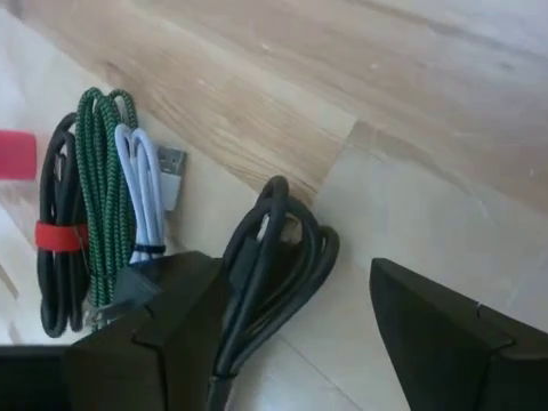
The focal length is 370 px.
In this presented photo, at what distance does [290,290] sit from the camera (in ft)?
0.431

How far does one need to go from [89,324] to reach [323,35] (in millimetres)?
204

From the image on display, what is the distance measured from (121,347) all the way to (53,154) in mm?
187

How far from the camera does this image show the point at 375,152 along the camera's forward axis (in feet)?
0.414

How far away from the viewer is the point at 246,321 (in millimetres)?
129

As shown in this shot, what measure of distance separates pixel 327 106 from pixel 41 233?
16.9 cm

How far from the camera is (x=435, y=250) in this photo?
0.384ft

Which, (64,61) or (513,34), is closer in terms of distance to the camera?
(513,34)

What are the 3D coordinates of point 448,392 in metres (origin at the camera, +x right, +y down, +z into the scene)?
(0.033, 0.035, 0.071)

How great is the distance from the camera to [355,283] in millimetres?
132

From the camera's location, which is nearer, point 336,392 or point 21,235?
point 336,392

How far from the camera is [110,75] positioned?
0.662 feet

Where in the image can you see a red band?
[57,234]

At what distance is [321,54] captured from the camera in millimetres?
135

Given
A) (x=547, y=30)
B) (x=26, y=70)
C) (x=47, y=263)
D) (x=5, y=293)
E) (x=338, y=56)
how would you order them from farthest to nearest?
(x=5, y=293) > (x=26, y=70) > (x=47, y=263) > (x=338, y=56) > (x=547, y=30)

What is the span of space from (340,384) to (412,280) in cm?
6.6

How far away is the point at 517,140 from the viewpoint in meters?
0.105

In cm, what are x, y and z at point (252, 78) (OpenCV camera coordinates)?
(-0.9, -5.2, 15.1)
